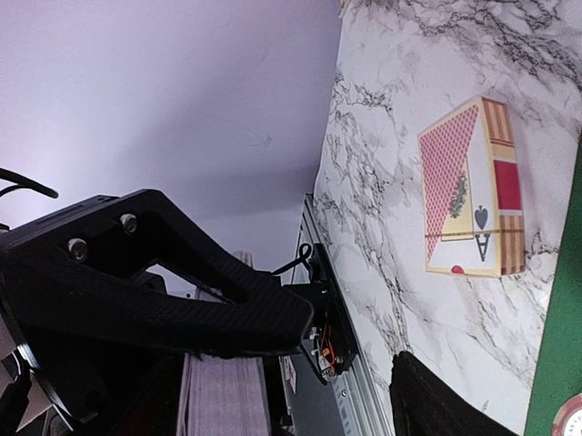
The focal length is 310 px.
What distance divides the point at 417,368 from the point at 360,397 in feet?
0.932

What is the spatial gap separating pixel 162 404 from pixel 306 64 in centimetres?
46.3

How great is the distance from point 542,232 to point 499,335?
62 millimetres

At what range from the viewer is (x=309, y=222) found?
555 millimetres

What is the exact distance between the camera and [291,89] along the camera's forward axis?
1.501 ft

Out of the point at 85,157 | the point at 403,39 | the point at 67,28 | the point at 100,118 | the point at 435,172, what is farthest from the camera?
the point at 85,157

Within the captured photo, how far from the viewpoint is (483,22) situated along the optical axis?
13.6 cm

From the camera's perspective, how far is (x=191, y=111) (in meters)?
0.462

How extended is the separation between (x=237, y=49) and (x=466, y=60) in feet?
1.127

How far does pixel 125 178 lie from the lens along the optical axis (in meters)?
0.519

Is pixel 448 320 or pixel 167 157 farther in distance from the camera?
pixel 167 157

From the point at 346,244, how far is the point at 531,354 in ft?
0.900

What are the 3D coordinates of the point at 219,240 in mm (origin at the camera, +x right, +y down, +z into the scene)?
(-131, 50, 631)

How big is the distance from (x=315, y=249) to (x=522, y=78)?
0.399m

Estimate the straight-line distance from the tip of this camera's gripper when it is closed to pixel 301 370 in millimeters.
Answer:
560

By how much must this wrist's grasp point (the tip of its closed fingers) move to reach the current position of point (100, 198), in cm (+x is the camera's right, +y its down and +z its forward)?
(-7.5, -5.9, 1.8)

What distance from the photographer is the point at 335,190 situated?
1.388 ft

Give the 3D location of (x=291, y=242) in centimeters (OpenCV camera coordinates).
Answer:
(1.6, 5.5, 65.6)

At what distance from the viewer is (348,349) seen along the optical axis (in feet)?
1.100

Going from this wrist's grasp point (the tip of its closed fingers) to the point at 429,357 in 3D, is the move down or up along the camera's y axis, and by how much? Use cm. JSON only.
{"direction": "down", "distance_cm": 5.2}

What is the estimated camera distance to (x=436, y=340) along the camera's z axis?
19.2cm

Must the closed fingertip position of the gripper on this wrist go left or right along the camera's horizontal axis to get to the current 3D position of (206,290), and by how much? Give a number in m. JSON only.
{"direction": "left", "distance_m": 0.023}

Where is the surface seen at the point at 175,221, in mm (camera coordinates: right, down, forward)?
(-35, 2, 98)

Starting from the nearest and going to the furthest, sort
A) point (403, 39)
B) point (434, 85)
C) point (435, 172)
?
point (435, 172)
point (434, 85)
point (403, 39)

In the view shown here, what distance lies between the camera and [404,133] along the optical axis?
24.2 centimetres

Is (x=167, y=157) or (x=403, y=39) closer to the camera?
(x=403, y=39)
